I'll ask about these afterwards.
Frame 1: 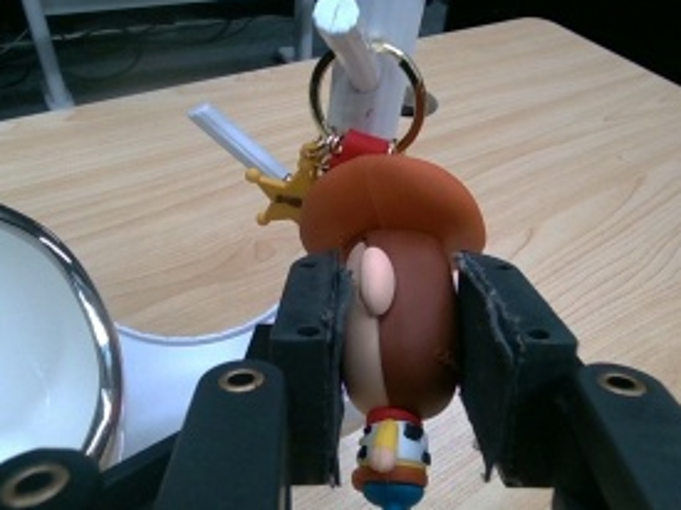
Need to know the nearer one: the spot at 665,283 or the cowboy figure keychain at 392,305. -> the cowboy figure keychain at 392,305
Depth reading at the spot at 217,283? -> 260 mm
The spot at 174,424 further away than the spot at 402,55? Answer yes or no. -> yes
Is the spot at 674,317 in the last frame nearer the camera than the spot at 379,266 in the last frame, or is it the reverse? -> the spot at 379,266 in the last frame
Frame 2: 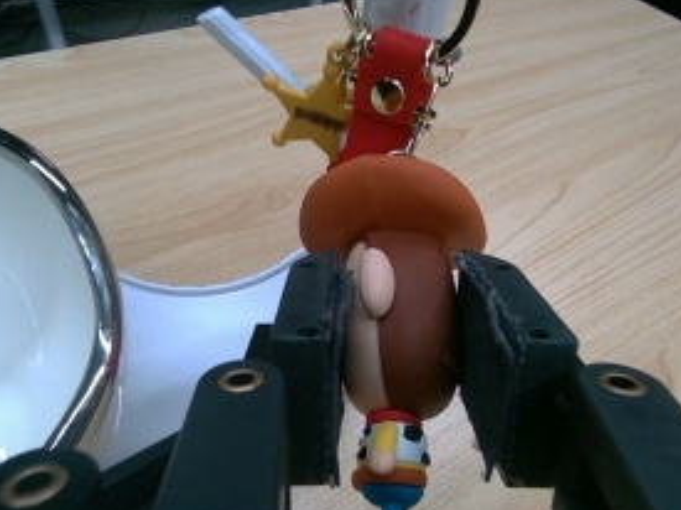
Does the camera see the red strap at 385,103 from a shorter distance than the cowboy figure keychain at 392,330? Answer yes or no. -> no
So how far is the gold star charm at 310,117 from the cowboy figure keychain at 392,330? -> 71 mm
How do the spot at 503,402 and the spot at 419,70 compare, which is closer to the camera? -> the spot at 503,402
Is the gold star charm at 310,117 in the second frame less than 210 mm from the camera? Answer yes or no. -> yes
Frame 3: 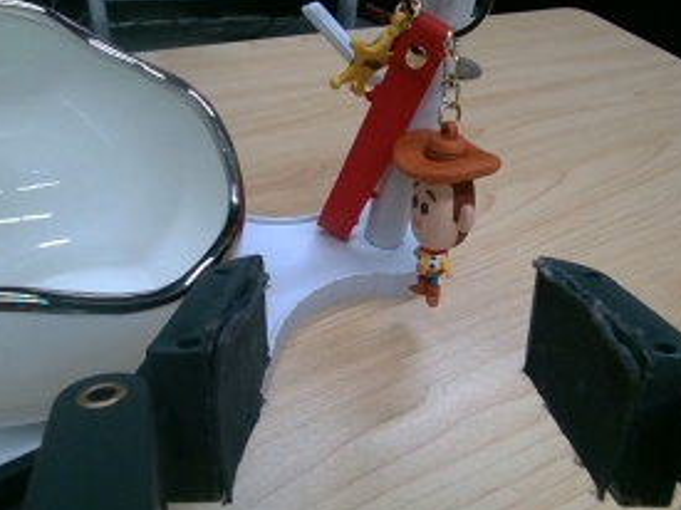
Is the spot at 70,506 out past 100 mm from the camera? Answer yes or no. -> no
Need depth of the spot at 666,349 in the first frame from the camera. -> 255 mm
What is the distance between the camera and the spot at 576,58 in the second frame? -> 393 mm
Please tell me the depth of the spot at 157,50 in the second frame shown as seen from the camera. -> 339 mm
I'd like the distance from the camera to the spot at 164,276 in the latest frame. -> 220 mm
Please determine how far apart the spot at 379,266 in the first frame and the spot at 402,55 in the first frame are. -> 59 mm
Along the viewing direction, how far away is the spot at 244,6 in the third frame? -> 2010 mm
